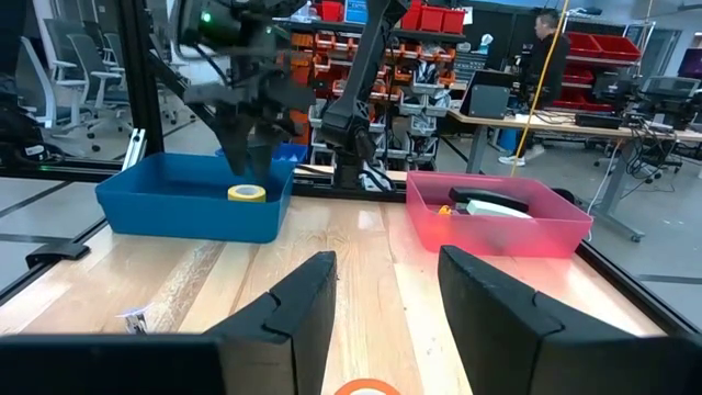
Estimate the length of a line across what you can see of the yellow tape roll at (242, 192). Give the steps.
Physical size ≈ 6.2 cm
Edges: (228, 192), (265, 194)
Apparent size = sqrt((265 - 228)^2 + (194 - 192)^2) = 37 px
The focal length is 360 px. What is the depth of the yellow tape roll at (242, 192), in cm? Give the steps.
Depth = focal length * physical size / apparent size = 360 * 6.2 / 37 = 60.3 cm
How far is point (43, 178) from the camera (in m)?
0.649
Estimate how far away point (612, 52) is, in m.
4.261
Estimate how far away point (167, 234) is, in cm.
50.1
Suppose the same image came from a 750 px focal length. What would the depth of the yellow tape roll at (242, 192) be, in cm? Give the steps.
Depth = focal length * physical size / apparent size = 750 * 6.2 / 37 = 125.7 cm
